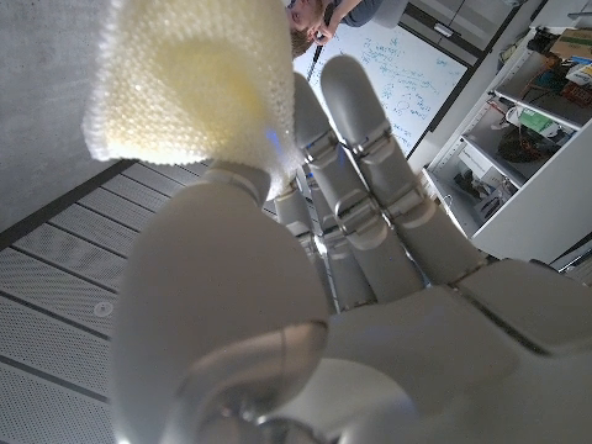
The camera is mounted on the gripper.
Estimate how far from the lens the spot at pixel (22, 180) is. 128.2 centimetres
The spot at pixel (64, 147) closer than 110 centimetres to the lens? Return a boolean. false
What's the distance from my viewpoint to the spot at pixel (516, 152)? 186.6 centimetres
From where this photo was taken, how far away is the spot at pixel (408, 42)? 184.9 centimetres
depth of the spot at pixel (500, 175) 179.1 centimetres
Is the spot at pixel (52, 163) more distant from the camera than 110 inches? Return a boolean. false
